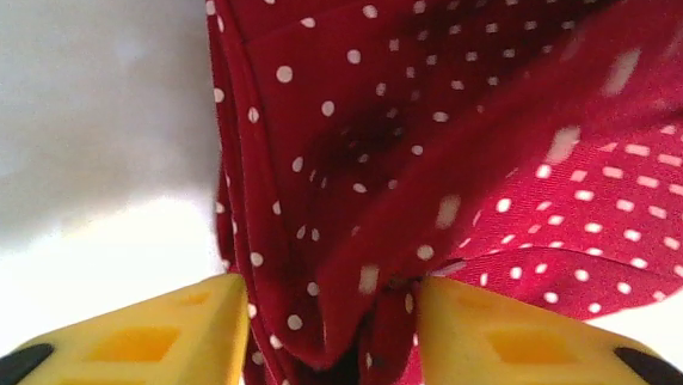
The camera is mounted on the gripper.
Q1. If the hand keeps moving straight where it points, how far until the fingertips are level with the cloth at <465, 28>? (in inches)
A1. That'd be 2.1 in.

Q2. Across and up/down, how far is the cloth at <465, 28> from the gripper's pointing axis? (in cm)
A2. You'd move 3.5 cm right and 4.1 cm up.

